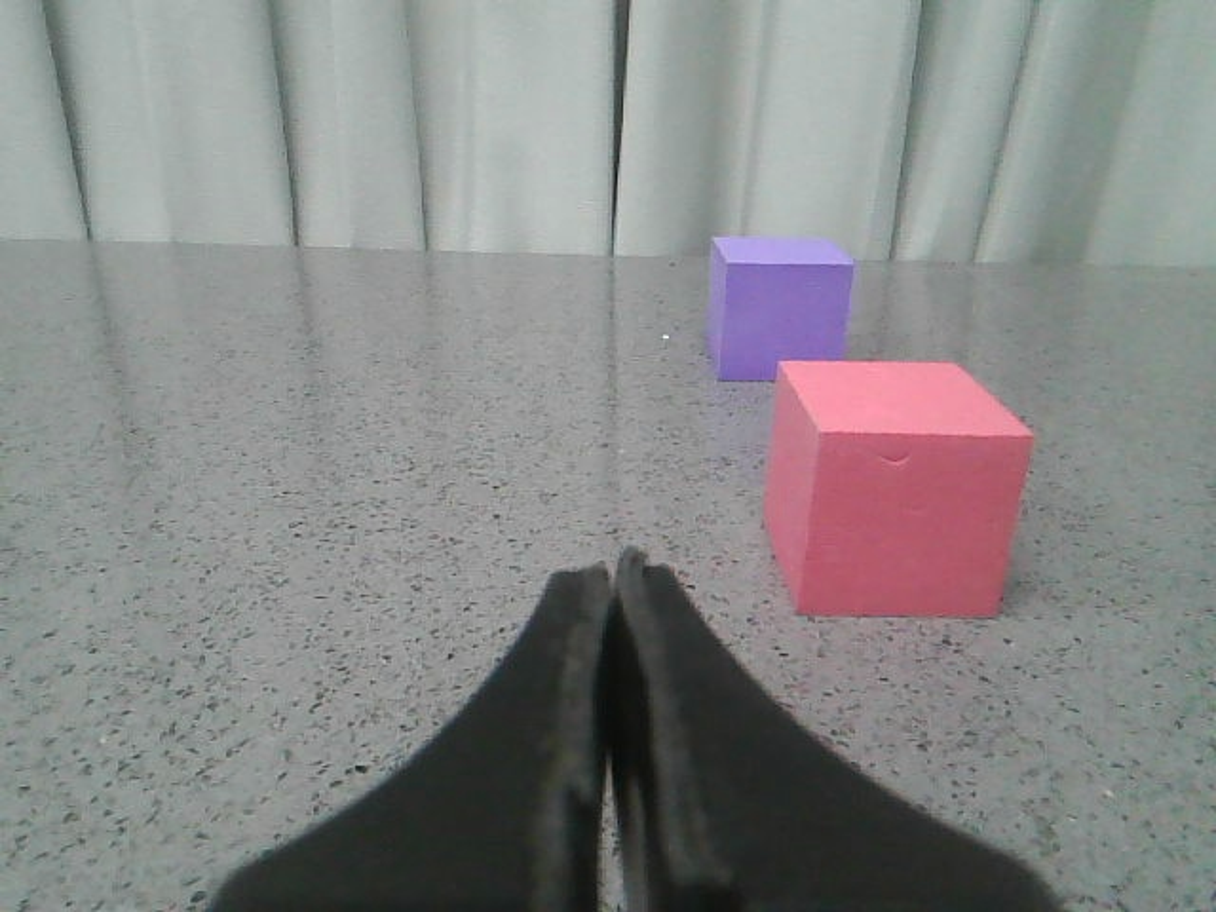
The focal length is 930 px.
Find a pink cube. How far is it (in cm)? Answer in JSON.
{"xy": [897, 460], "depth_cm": 26.0}
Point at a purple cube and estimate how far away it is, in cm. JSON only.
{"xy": [779, 289], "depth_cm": 44.7}
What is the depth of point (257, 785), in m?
0.214
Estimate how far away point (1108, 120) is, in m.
0.679
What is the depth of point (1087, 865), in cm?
20.0
